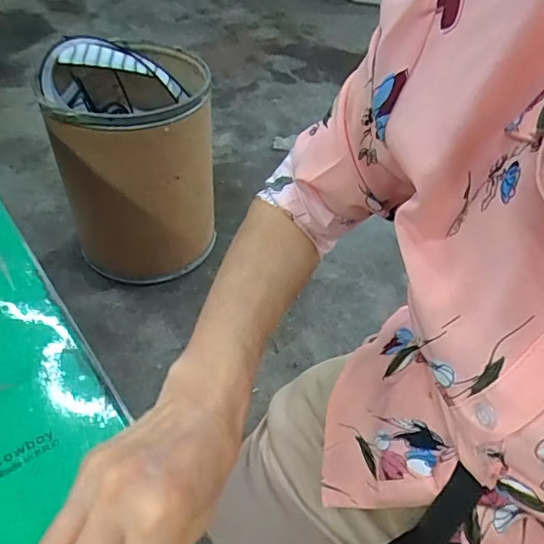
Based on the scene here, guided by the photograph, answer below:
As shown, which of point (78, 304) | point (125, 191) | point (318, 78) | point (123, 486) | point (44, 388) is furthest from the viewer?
point (318, 78)

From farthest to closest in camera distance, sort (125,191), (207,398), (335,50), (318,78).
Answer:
(335,50) > (318,78) > (125,191) > (207,398)

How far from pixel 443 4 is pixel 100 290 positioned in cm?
126.1

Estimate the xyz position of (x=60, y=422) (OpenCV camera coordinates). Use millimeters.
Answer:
(-154, 110, 368)

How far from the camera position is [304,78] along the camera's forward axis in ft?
7.952

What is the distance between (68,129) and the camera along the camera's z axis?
1024mm

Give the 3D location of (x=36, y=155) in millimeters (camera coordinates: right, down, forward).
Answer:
(-832, -410, 1810)

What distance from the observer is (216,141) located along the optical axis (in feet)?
6.030

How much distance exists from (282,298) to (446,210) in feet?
0.419

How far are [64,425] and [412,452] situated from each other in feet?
0.842

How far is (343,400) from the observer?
45.6cm

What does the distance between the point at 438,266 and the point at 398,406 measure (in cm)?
19.9

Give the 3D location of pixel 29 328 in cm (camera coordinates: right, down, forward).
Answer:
(-20.3, 4.8, 42.5)

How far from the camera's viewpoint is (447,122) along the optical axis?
8.45 inches

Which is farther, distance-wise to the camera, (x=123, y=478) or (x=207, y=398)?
(x=207, y=398)

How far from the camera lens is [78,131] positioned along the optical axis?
1017 millimetres

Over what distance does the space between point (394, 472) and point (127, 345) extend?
3.175 ft

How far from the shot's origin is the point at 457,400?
0.781 ft

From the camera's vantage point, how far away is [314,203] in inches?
13.66

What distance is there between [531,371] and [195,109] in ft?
3.391

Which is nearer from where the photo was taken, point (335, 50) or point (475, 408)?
point (475, 408)

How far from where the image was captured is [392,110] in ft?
0.781
